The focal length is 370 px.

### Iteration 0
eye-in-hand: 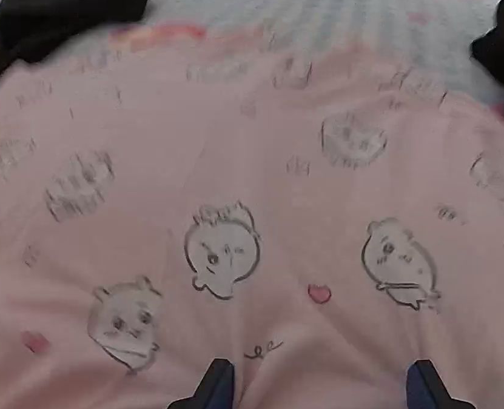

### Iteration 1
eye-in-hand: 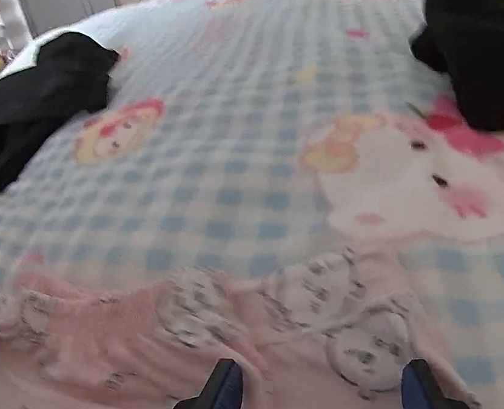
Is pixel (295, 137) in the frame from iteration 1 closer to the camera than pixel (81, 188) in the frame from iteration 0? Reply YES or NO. NO
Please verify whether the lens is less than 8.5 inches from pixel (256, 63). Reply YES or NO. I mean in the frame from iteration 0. NO
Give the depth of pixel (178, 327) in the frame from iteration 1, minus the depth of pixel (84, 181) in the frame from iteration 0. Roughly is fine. -2 inches
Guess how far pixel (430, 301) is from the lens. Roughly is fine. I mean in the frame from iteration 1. 6 inches
